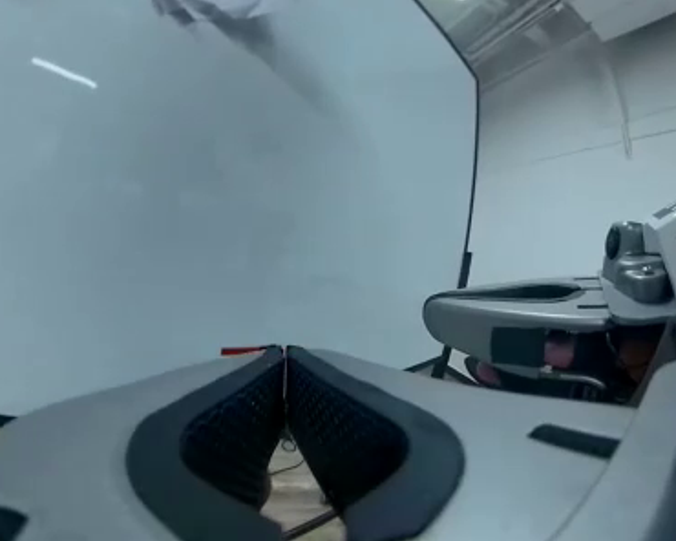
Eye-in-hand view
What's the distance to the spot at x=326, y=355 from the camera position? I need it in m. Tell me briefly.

Roughly 0.108 metres.

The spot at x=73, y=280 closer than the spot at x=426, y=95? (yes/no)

yes

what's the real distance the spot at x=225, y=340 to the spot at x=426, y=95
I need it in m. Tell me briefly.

Estimated: 0.640 metres.

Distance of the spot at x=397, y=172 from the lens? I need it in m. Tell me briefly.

Maybe 0.519 metres.

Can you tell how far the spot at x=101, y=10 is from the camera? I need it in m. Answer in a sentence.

Its depth is about 0.133 metres.

